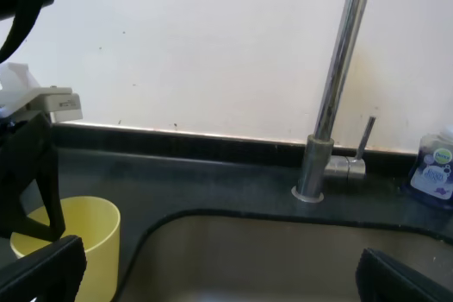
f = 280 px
[request] Is the soap bottle at (x=443, y=168) beyond where the jaws end up after a 20 cm advance along their pointing direction? (yes/no)
[reply] Yes.
[request] Looking at the gripper, is the soap bottle at (x=443, y=168) off to its left or its right?
[reply] Right.
